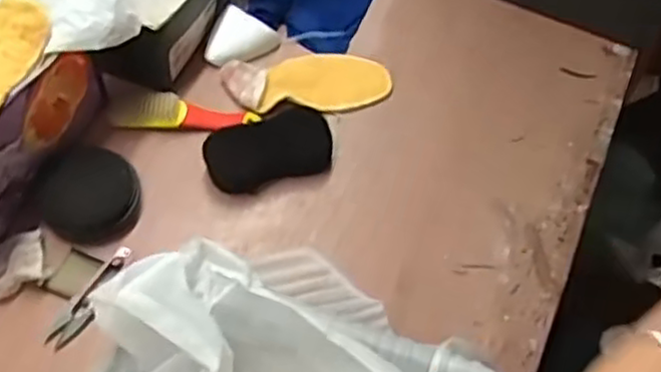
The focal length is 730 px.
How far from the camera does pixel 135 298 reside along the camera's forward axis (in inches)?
19.04

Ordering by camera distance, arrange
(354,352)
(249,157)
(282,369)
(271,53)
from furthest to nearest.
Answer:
1. (271,53)
2. (249,157)
3. (282,369)
4. (354,352)

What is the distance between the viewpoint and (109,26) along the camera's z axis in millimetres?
623

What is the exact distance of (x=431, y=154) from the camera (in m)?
0.76

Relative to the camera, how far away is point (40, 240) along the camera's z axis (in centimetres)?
66.3

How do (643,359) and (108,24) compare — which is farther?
(108,24)

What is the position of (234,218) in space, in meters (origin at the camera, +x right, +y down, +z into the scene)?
(-0.095, 0.031, 0.710)

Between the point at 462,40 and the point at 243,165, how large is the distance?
290 mm

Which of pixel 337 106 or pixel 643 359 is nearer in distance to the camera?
pixel 643 359

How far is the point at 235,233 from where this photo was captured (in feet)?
2.29

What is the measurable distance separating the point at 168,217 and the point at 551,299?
0.36 m

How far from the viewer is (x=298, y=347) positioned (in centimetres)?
55.5

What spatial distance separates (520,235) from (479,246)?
40mm

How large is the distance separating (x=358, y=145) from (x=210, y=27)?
0.724ft

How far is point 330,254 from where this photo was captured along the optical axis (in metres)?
0.69

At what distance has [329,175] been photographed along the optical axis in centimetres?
73.4

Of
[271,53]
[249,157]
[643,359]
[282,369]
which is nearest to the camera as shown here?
[643,359]

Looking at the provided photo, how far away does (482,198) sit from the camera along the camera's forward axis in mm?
735

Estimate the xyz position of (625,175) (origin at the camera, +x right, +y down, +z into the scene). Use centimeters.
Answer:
(44.4, -1.7, 115.4)

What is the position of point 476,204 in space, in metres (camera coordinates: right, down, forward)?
(0.141, 0.017, 0.731)

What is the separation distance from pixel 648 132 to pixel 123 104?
85.7cm

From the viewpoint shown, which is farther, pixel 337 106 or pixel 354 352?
pixel 337 106

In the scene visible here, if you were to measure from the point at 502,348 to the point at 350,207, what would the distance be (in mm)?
187
